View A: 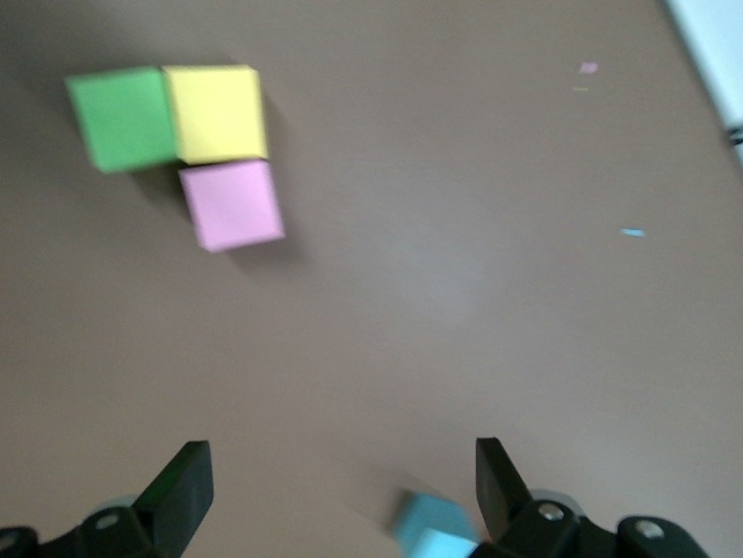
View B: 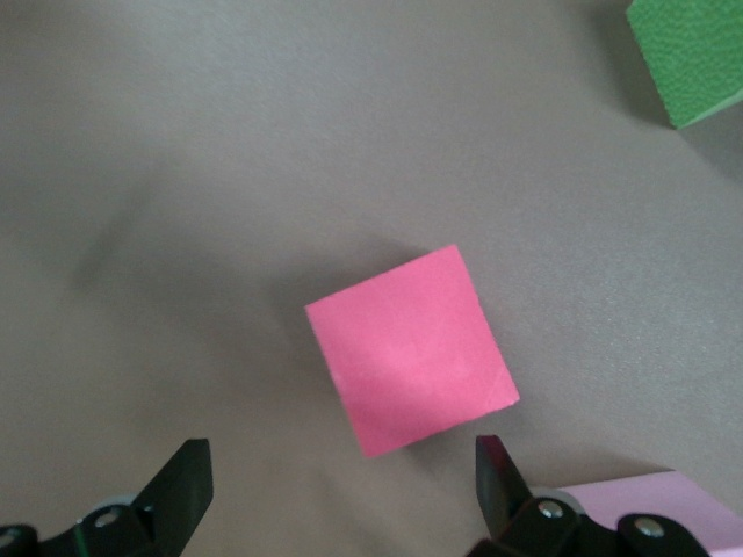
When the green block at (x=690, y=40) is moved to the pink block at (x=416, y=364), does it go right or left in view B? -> left
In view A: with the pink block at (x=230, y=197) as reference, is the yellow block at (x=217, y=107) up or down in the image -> up
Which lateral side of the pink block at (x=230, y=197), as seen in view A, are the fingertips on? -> right
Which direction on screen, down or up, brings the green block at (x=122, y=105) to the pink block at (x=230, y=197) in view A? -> down
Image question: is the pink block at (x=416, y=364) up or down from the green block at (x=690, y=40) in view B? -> down
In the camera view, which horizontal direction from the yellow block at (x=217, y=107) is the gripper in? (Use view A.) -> right
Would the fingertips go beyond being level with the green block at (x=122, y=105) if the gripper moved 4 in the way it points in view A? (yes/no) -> no
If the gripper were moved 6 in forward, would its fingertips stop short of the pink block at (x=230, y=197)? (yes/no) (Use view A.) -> yes
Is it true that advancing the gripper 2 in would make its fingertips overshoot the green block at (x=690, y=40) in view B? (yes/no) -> yes
